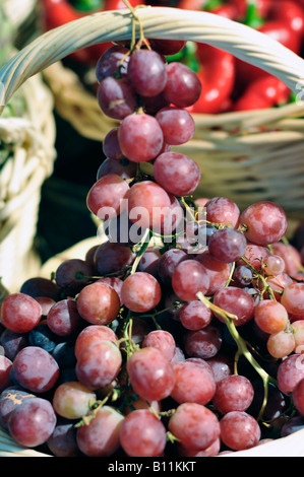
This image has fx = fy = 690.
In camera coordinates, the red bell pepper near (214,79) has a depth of 63.3 cm.
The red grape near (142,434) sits 29.0 cm from the camera.
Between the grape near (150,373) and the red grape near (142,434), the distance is 2.5 cm.
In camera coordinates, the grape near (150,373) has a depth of 29.6 cm.
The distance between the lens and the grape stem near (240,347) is 32.5 cm.
